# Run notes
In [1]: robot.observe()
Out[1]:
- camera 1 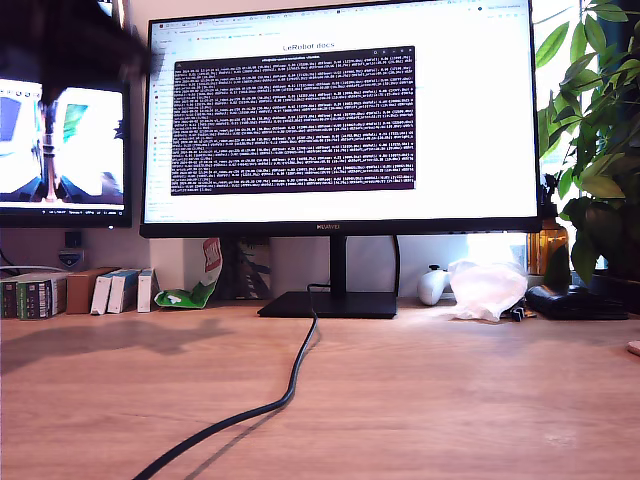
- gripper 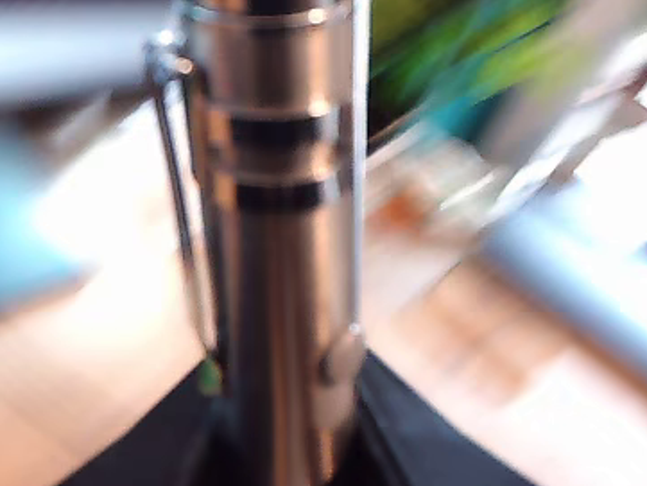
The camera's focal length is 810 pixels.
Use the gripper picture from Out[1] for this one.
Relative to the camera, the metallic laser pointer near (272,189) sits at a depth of 7.8 cm.
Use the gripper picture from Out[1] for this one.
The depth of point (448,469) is 9.0 cm.
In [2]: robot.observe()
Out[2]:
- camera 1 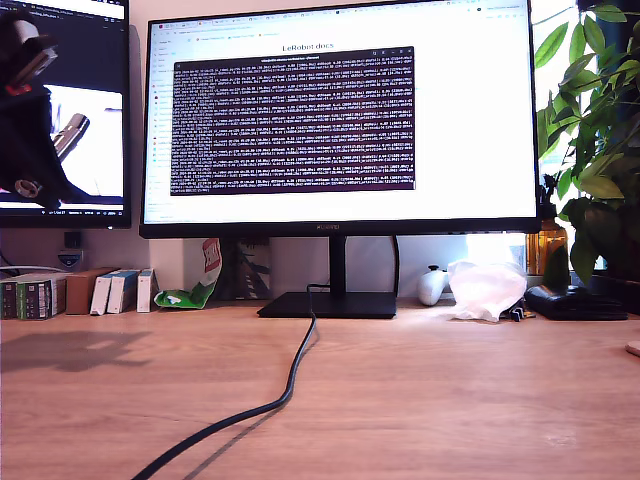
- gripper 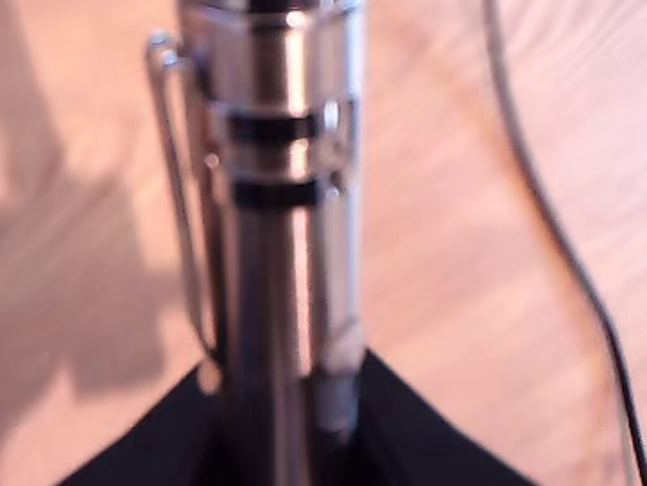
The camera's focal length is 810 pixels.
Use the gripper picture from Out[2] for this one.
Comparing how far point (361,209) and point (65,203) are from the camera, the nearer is point (65,203).
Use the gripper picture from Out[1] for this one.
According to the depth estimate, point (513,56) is 80.4 cm from the camera.
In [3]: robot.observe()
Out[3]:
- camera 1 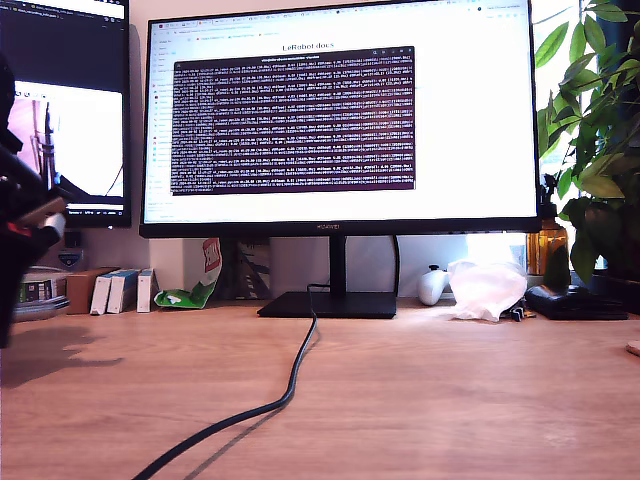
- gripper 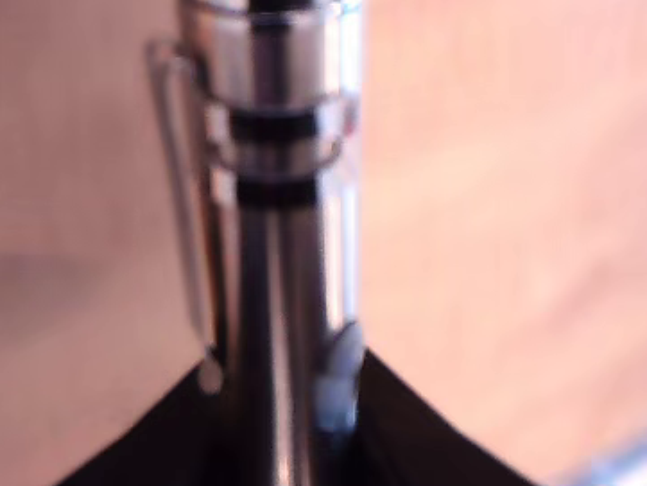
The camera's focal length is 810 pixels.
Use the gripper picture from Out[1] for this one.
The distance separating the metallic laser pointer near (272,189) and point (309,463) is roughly 3.5 cm.
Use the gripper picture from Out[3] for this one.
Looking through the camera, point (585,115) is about 18.8 cm away.
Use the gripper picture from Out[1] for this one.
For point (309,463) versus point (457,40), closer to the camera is point (309,463).
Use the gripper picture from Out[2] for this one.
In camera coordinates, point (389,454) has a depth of 9.3 cm.
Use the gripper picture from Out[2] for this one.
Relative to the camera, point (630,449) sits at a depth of 34.6 cm.
